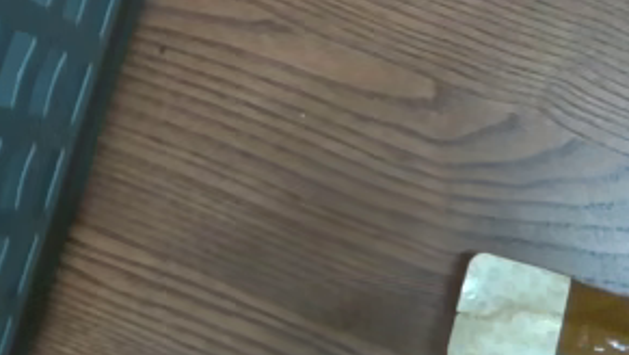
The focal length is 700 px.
Depth to the surface at x=424, y=55, please. [meters]

around 0.323 m

camera to the surface at x=396, y=96 distance pls
[meters]

around 0.324 m

So how far away from us is the surface at x=573, y=87 in this picture? [meters]

around 0.307 m

In this picture, how far from the camera is the surface at x=189, y=314? [meters]

around 0.339 m

Given the surface at x=519, y=336 and the surface at x=420, y=256, return the one farther from the camera.

the surface at x=420, y=256

Find the distance between the surface at x=186, y=299 and the camera. [meters]

around 0.339 m

